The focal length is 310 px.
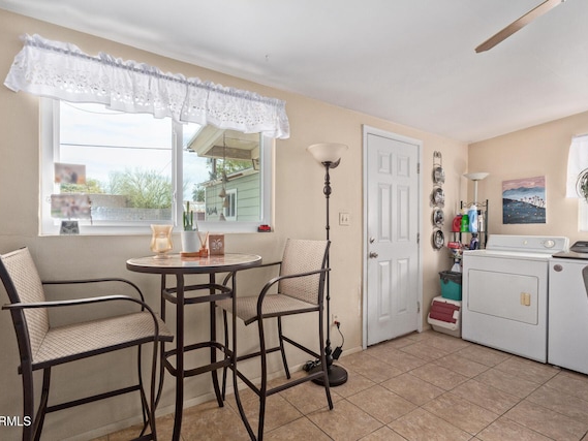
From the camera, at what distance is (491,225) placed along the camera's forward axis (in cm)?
370

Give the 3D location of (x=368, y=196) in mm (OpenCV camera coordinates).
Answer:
(702, -224, 2913)

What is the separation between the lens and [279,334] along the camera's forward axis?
2.22 meters

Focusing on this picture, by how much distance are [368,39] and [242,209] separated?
1.36 m

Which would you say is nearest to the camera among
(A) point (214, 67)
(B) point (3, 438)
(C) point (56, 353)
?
(C) point (56, 353)

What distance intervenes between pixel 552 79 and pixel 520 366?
7.65 ft

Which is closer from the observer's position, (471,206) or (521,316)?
(521,316)

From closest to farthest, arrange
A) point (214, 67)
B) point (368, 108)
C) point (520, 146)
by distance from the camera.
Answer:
point (214, 67) < point (368, 108) < point (520, 146)

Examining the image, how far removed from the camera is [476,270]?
10.3 ft

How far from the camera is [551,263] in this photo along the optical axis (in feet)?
8.66

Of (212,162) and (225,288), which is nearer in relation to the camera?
(225,288)

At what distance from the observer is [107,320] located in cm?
152

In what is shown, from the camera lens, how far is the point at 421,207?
3379mm

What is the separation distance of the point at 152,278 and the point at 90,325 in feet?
1.44

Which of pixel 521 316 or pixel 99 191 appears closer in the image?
pixel 99 191

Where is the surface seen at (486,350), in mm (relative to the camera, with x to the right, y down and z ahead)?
(1815, 1233, 2930)

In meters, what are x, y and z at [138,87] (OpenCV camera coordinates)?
(-0.87, -0.75, 1.70)

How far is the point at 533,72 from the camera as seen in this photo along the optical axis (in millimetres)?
2287

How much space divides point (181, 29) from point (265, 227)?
131cm

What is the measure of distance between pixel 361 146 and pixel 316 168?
1.98ft

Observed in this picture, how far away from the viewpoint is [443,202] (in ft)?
11.8

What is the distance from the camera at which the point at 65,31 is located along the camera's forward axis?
62.8 inches

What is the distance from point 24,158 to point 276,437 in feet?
6.48
